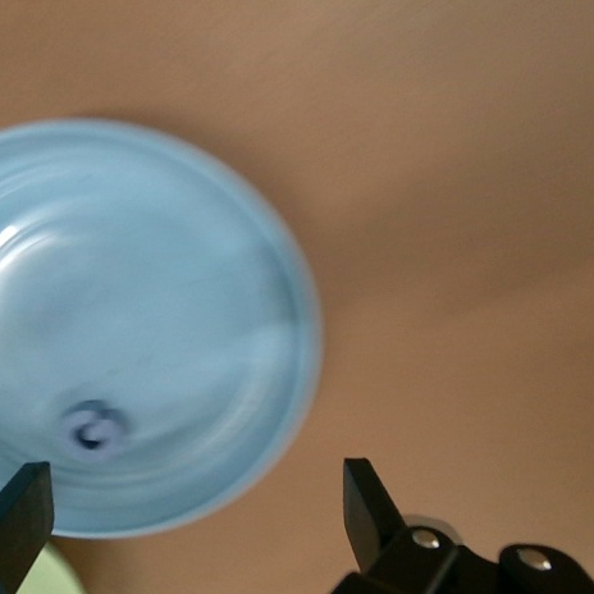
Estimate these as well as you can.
Robot, how far forward along the gripper's pointing direction is the blue plate at (113, 274) from your fingertips?
[1] 3.5 cm [2] 1.7 cm [3] 7.2 cm [4] 14.7 cm
[3] 7.2 cm
The blue plate at (113, 274), left of the hand or right of it?
[1] left [2] right
[1] left
Where does the small blue letter at (95, 428) sit, left or right, with respect to the gripper?
[1] right [2] left
[2] left
How much more forward travel do the fingers need to be level with the small blue letter at (95, 428)?
[1] 2.1 cm [2] 4.2 cm [3] 1.1 cm [4] 8.2 cm
[4] 8.2 cm
